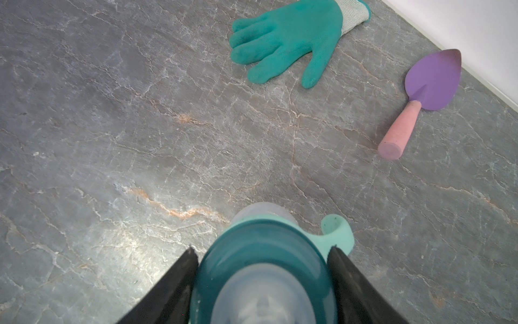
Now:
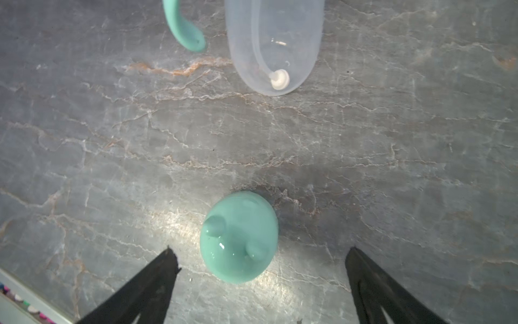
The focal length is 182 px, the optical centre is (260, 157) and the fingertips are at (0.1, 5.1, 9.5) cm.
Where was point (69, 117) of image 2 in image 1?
[49, 221]
